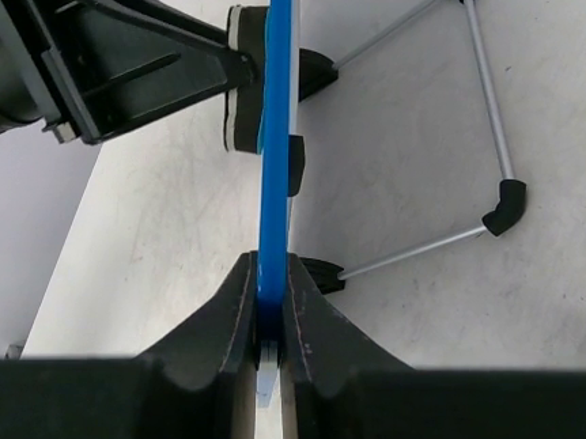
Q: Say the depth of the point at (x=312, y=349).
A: 8.2 cm
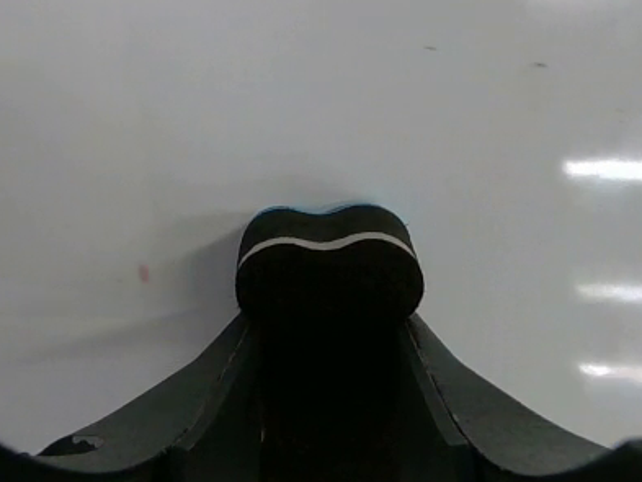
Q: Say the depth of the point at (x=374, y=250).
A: 13.0 cm
